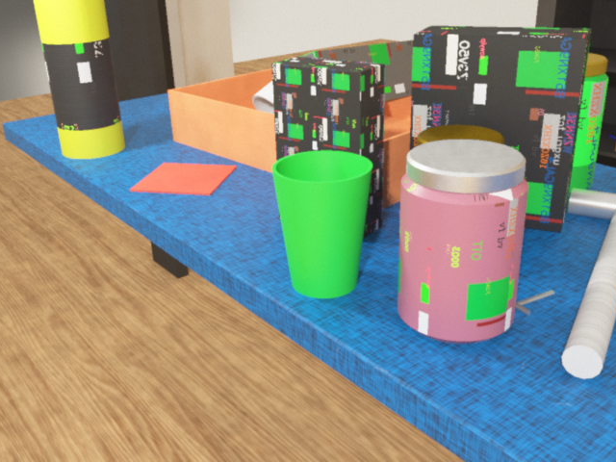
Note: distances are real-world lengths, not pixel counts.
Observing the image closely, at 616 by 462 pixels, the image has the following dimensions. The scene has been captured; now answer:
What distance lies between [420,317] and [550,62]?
0.901 ft

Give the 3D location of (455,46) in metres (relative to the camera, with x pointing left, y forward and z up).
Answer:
(-0.137, 0.630, 0.171)

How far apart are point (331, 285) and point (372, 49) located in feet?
1.360

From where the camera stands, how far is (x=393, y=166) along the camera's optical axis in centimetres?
72.1

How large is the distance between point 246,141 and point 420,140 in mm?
331

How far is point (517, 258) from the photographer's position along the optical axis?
0.475 m

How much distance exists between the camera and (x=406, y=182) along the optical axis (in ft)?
1.557

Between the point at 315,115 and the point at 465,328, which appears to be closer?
the point at 465,328

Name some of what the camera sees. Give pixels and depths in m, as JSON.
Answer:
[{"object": "box", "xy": [508, 98], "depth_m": 0.629}, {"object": "jar", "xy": [461, 239], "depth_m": 0.450}, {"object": "tile", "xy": [185, 179], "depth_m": 0.828}, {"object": "cup", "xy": [322, 218], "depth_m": 0.517}]

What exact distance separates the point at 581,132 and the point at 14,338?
66.98 inches

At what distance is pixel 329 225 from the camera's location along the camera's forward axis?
1.707ft

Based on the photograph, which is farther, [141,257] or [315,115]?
[141,257]

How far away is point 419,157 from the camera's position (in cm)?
46.9

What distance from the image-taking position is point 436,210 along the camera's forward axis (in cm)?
44.9

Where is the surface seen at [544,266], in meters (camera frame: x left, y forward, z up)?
(-0.207, 0.596, -0.031)

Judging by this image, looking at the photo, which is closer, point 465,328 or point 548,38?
point 465,328

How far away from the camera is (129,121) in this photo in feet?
3.624

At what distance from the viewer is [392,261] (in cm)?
61.3
